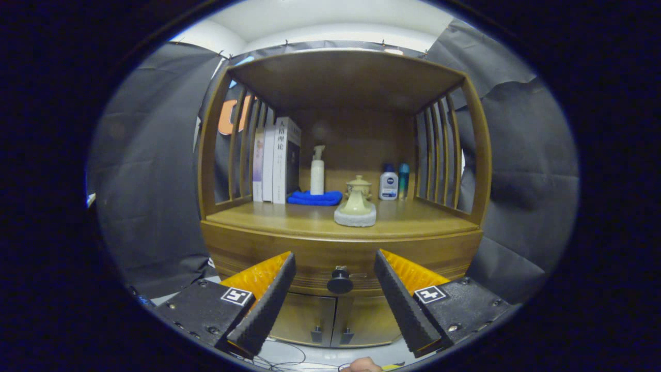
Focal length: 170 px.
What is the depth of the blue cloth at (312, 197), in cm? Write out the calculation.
Physical size: about 14.2 cm
Endpoints: (289, 197), (341, 198)
Size in the image = sqrt((341 - 289)^2 + (198 - 197)^2) = 52 px
Depth = focal length * physical size / size in the image = 170 * 14.2 / 52 = 46.4 cm
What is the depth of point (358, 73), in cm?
29.8
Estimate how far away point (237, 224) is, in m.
0.244
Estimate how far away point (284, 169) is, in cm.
42.1
